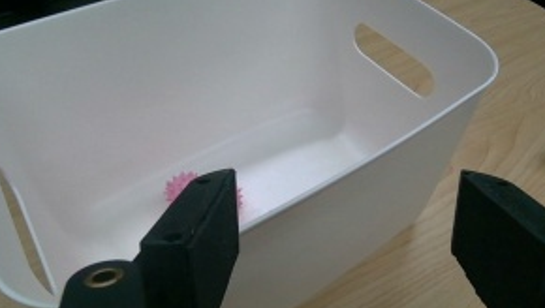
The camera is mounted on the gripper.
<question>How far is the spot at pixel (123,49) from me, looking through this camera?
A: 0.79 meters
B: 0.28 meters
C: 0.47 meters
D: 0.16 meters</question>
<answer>B</answer>
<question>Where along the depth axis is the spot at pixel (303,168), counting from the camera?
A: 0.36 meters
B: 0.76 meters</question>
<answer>A</answer>
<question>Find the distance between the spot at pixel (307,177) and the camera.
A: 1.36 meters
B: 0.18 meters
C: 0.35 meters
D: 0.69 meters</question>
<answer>C</answer>
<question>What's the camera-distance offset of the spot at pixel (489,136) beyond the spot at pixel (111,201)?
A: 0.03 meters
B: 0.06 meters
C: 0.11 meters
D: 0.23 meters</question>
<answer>B</answer>
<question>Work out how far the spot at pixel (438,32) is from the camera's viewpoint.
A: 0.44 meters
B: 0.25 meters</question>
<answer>B</answer>
